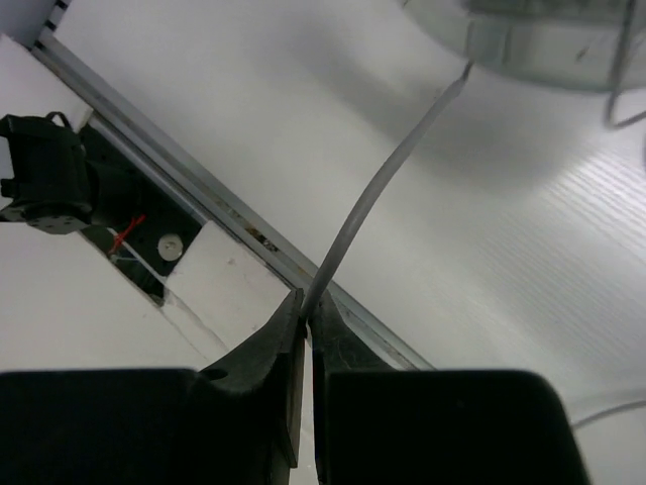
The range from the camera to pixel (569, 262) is 12.3 in.
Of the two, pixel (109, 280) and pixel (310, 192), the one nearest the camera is pixel (310, 192).
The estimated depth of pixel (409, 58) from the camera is 13.8 in.
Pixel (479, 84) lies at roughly 13.1 in from the camera.
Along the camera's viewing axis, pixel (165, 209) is 16.6 in out.
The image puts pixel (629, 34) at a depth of 6.6 in.
